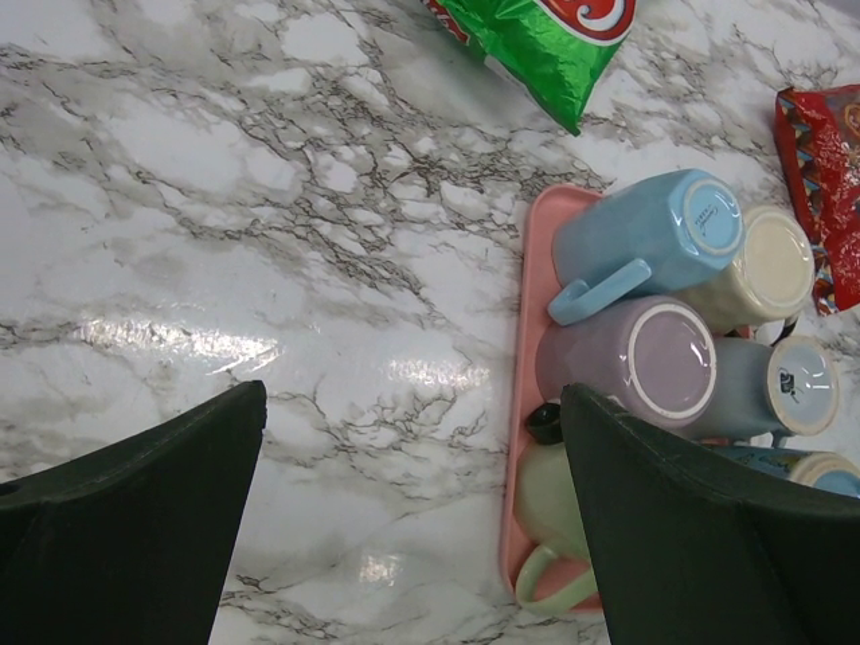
> Which of the blue glazed mug located at (661,235) or the pale green mug located at (544,500) has the larger y coordinate if y increases downward in the image?
the pale green mug
> Suppose the picture is rotated 270 degrees counterclockwise. Is the pink tray located at (562,202) then in the top or bottom half?
bottom
> If the gripper pushed the blue glazed mug located at (661,235) sideways away from itself, which way would the blue glazed mug located at (661,235) slide, right or left, from the camera's view?
right
